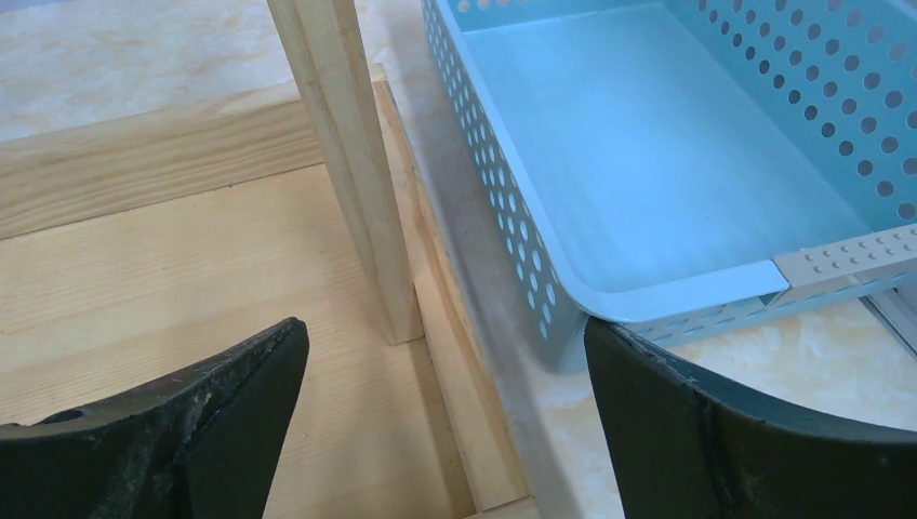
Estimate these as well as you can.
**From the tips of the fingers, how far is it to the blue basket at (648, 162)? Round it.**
about 19 cm

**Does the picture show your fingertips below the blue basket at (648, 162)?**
yes

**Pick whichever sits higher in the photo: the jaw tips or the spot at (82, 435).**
the jaw tips

